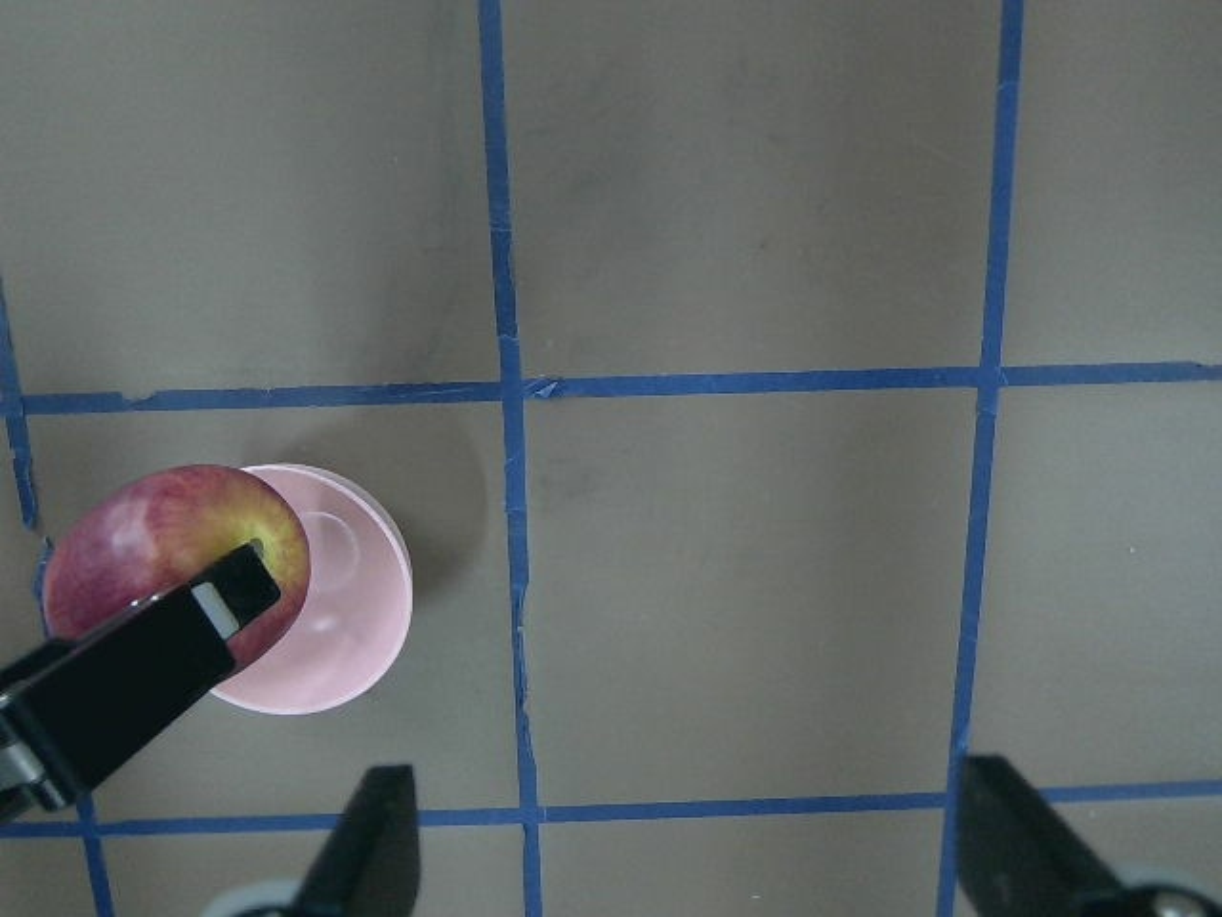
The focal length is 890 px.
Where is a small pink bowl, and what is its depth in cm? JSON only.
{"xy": [346, 639], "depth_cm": 45.0}
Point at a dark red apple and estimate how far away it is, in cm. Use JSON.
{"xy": [176, 520], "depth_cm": 29.1}
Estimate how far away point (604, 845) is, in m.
0.49
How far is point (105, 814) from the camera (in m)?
0.48
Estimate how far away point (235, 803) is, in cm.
48.3
